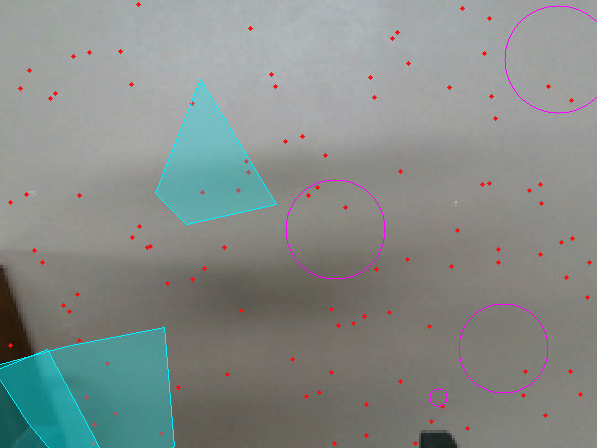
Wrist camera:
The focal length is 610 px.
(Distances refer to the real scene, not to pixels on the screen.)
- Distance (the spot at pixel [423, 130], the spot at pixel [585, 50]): 12.8 centimeters.
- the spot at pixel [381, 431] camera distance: 52.4 centimeters.
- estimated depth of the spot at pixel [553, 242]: 48.2 centimeters.
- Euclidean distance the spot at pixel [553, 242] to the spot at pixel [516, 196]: 4.9 centimeters.
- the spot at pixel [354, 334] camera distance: 50.2 centimeters.
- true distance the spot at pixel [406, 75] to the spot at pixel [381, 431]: 29.7 centimeters.
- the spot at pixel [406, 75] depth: 45.0 centimeters.
